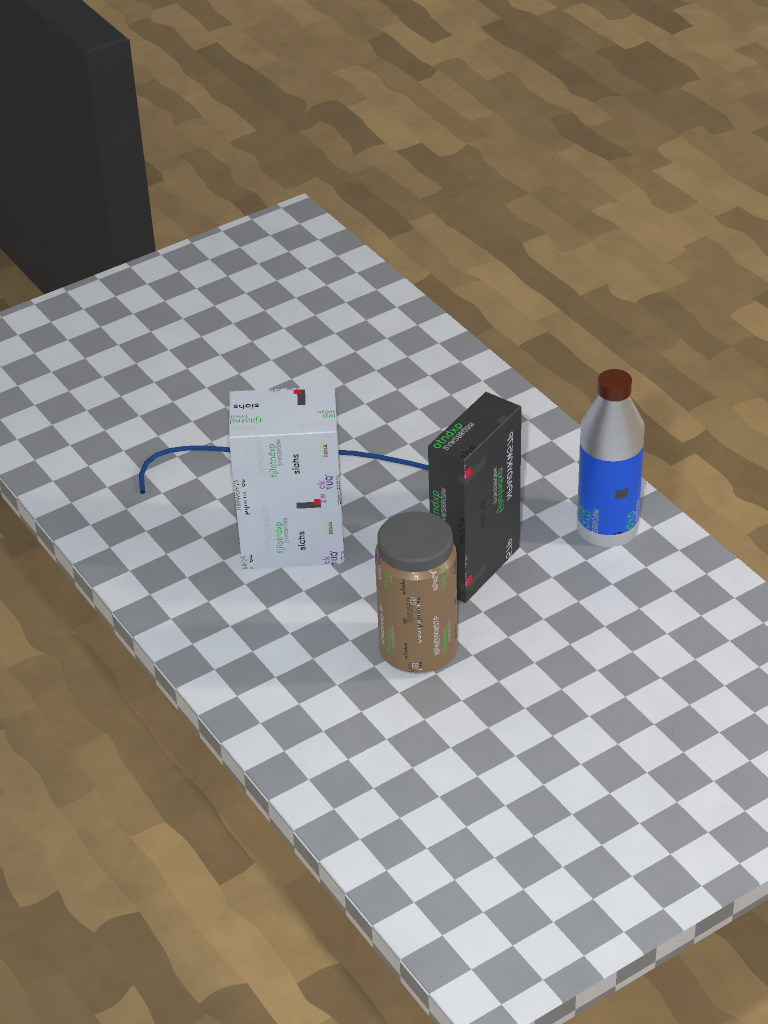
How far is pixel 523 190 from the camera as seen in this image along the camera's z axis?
11.743 ft

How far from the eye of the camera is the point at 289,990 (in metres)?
2.39

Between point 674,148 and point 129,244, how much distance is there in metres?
1.08

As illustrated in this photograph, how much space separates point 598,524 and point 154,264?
653 millimetres

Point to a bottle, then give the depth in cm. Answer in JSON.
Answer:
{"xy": [610, 464], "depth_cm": 192.2}

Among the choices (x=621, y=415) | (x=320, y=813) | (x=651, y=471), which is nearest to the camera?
(x=320, y=813)

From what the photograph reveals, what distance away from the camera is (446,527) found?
5.945 feet

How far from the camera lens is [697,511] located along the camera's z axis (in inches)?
116.82

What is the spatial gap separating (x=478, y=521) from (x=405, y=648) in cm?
13.5

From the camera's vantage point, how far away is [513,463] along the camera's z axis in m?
1.91

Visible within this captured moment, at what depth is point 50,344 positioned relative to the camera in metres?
2.25

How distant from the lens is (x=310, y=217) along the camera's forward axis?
241.2cm

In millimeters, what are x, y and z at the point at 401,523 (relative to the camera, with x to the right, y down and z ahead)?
(15, 10, 1818)

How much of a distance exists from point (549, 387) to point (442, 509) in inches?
52.34

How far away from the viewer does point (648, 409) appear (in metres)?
3.14

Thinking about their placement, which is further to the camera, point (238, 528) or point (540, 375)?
point (540, 375)

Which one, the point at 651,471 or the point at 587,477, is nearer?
the point at 587,477

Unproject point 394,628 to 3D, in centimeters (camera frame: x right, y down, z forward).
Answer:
(0.9, 10.0, 184.0)
